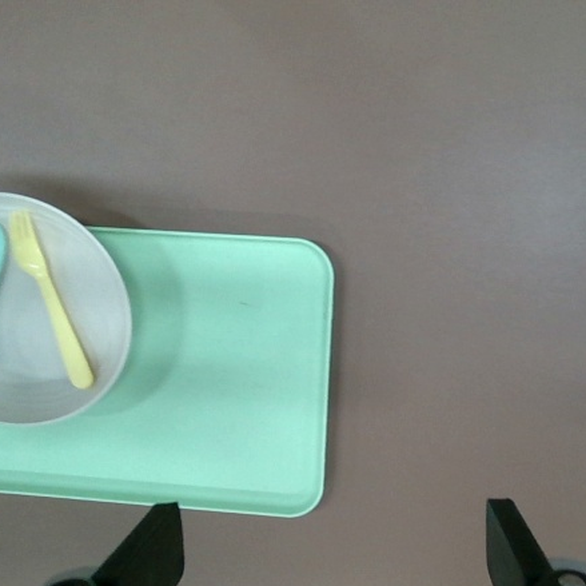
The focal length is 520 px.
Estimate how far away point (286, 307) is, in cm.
46.9
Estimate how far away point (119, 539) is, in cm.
52.1
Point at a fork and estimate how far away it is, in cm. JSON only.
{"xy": [26, 247], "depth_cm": 44.7}
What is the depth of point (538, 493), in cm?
49.0
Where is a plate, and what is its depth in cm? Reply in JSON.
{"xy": [32, 390], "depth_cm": 48.4}
